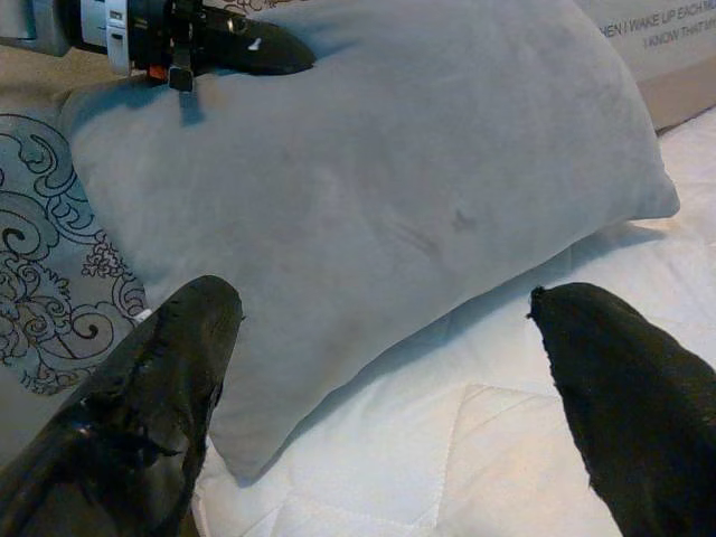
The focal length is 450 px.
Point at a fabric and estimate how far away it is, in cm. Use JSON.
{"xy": [364, 190], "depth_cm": 24.1}
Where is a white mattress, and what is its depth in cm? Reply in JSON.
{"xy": [445, 441], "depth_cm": 24.8}
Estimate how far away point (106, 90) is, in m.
0.264
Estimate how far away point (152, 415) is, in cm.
6.2
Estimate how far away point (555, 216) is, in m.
0.285
